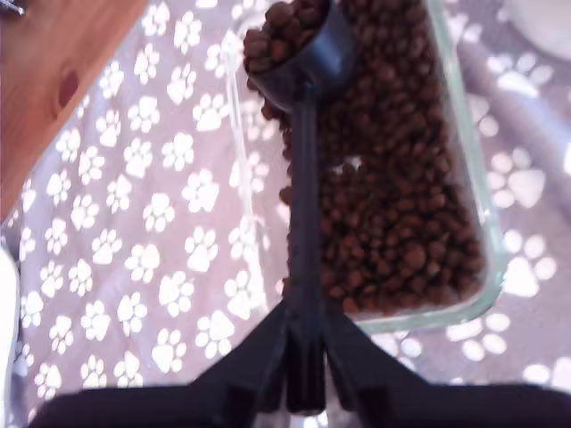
Between the black spoon at (x=302, y=170) and the surface at (x=120, y=373), which is further from where the shot was taken?
The surface at (x=120, y=373).
What is the depth value of the surface at (x=407, y=206)? Don't use digits.
Two hundred five millimetres.
Which is nearer in depth, the surface at (x=550, y=163) or the surface at (x=314, y=52)?
The surface at (x=314, y=52).
Could you estimate how far the surface at (x=106, y=328) is from the camera? Don't use digits.
Three hundred thirty-six millimetres.
